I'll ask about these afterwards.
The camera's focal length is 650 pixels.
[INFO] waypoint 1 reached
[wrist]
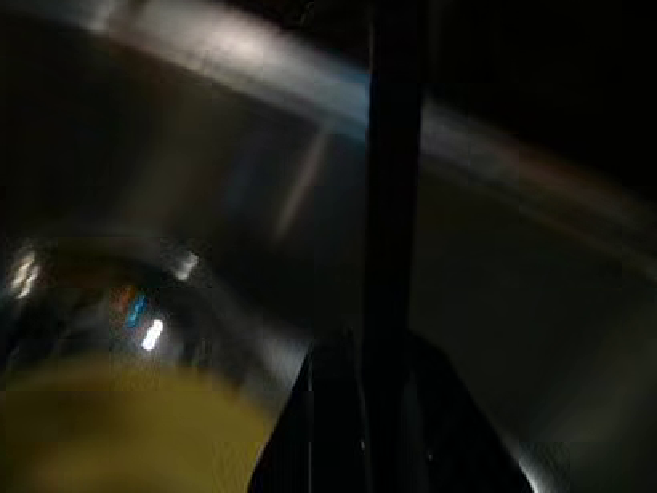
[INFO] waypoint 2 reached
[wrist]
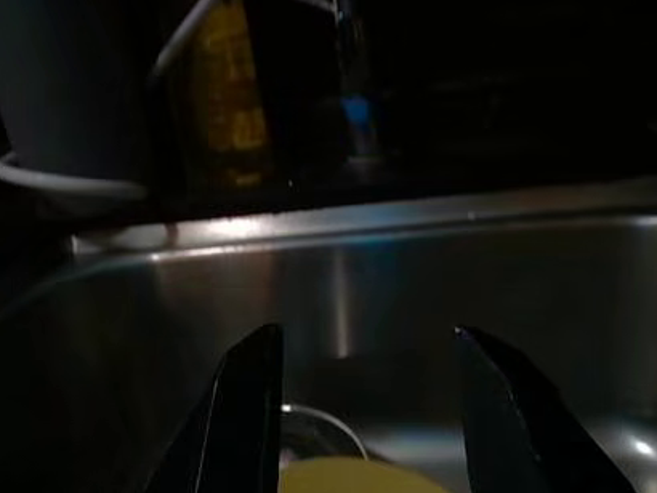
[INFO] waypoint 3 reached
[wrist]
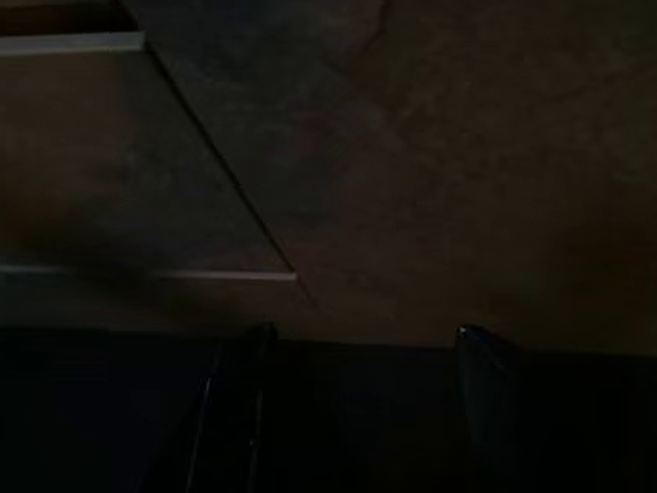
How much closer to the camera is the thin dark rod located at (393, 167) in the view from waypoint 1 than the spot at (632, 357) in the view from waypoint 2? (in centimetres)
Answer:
36.8 cm
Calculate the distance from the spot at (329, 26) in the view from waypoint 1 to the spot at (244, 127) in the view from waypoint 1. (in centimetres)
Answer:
Around 10.3 cm
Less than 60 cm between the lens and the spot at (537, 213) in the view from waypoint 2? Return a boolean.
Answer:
True
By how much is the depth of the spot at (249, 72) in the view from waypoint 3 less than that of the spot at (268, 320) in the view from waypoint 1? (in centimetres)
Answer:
24.5 cm
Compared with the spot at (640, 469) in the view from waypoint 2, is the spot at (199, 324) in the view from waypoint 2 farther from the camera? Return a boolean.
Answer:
True
